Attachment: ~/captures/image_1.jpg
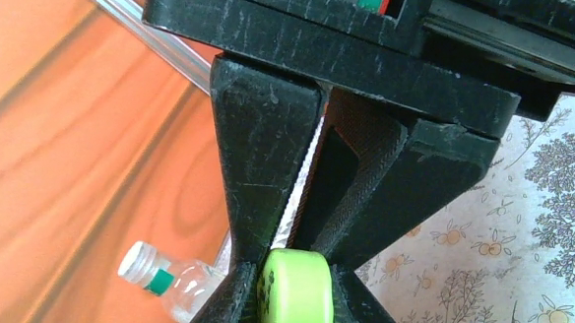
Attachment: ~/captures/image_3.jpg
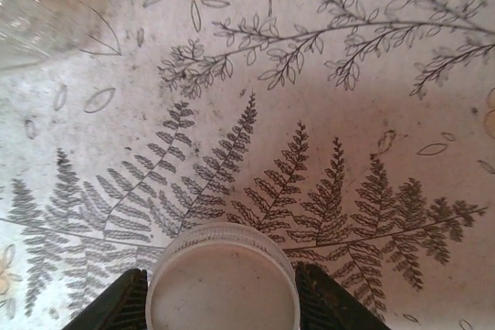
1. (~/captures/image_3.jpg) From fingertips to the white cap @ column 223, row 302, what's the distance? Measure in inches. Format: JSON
{"estimate_in": 0.4}
